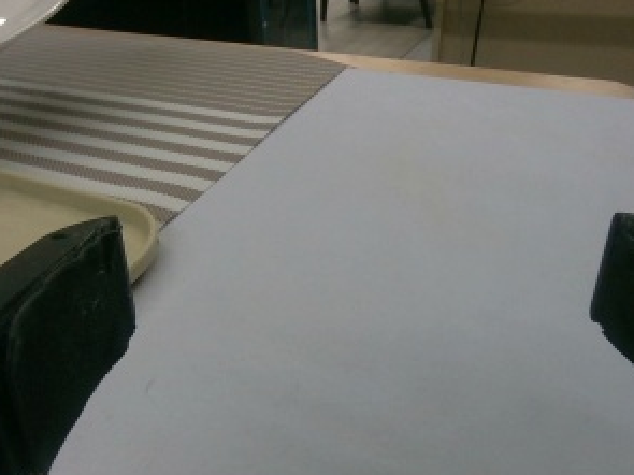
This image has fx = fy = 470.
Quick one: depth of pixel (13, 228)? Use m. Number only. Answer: 0.240
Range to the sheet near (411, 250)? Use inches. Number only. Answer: 8.5
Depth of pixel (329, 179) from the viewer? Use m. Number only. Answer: 0.270
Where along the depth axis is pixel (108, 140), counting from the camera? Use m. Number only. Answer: 0.323
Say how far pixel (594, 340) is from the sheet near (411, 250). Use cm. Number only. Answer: 8.2
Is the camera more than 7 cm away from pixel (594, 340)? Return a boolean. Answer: True
